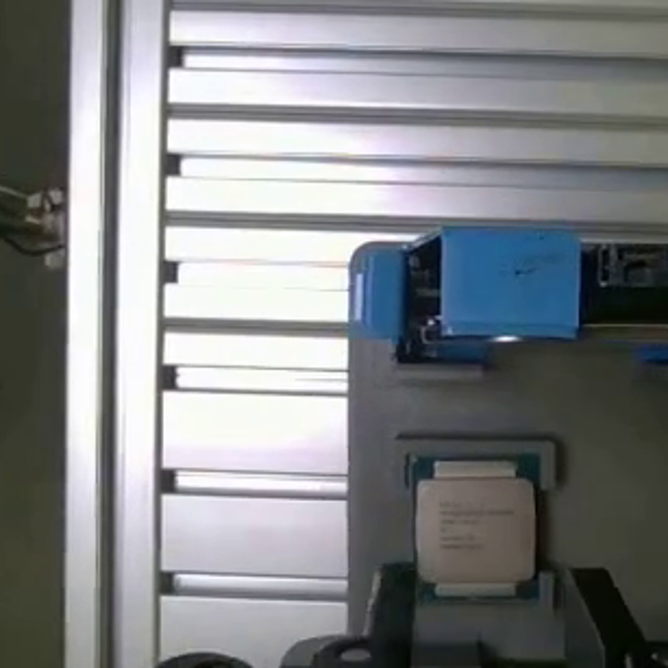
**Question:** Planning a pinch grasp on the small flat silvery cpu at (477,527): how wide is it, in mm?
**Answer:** It's about 42 millimetres across.

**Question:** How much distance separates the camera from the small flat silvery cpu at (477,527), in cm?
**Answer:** 30.2 centimetres, roughly.

